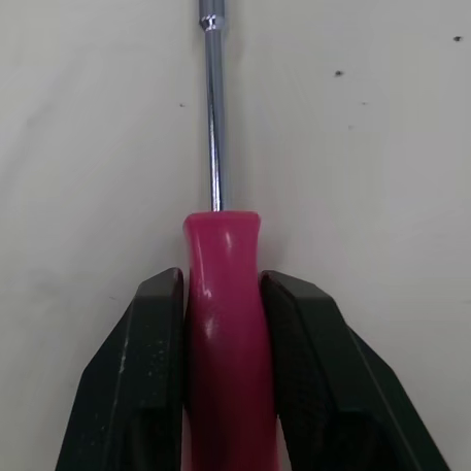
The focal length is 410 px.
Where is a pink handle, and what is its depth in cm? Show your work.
Position in the image: (231, 412)
Opposite edges: (190, 354), (269, 352)
Size in pixels = sqrt((269 - 190)**2 + (354 - 352)**2) = 79 px
Real size ~ 1.6 cm
Depth = focal length * real size / size in pixels = 410 * 1.6 / 79 = 8.3 cm
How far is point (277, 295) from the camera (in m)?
0.081
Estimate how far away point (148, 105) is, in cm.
12.0
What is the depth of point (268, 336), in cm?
8.4
